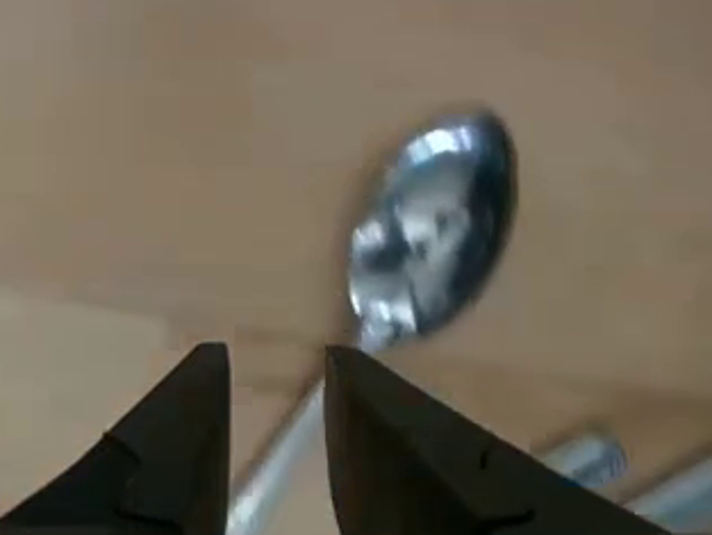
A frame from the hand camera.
depth of the spoon at 433,233

About 19.4 cm.

How far into the scene is the surface at 35,376, counting from the camera?

About 19.2 cm.

Guess how far the surface at 135,299 is from the lens.

About 19.0 cm.

What is the depth value of the surface at 706,171?

About 21.2 cm.

